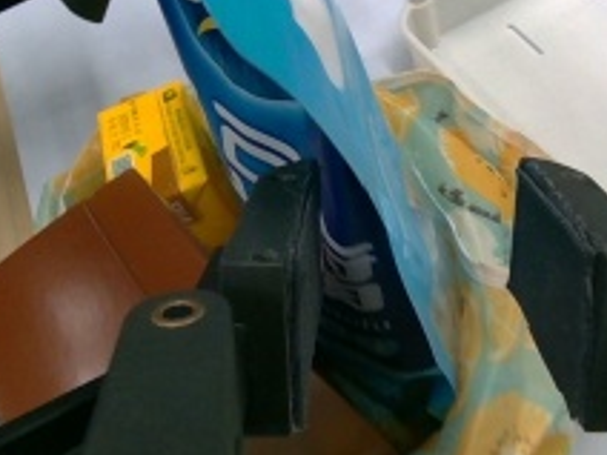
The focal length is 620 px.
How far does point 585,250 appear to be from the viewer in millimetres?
74

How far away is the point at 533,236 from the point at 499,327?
3.87 inches

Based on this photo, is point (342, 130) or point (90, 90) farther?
point (90, 90)

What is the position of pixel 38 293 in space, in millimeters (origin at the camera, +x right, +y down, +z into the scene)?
(-53, 13, 135)

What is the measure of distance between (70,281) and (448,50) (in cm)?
31.4

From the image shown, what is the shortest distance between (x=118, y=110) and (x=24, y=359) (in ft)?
0.567

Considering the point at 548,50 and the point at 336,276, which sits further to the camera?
the point at 548,50

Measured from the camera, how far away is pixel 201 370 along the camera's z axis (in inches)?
2.50

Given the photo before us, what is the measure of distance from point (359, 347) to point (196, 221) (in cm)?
9.9

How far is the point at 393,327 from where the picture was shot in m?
0.178

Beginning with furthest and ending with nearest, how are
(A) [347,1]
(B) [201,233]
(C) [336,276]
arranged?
(A) [347,1] > (B) [201,233] > (C) [336,276]

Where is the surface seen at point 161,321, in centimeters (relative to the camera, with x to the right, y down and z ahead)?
(-1.5, 1.0, 7.1)

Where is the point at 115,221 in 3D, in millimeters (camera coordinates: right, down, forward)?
(-40, -1, 141)

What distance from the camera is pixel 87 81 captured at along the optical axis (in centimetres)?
48.0

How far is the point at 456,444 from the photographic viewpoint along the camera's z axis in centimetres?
17.8

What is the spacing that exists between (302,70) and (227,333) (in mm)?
61

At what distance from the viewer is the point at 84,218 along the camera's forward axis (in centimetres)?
14.2

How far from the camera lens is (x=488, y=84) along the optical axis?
14.32 inches

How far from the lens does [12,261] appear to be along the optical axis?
0.141m

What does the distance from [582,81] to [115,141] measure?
256 millimetres

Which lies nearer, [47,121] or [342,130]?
[342,130]

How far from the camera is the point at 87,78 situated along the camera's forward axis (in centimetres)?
48.1

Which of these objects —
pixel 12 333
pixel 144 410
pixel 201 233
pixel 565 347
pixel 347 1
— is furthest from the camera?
pixel 347 1
